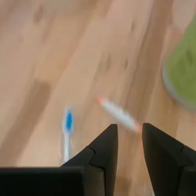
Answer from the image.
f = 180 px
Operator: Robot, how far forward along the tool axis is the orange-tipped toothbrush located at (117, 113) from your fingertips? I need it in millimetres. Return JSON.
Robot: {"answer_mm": 120}
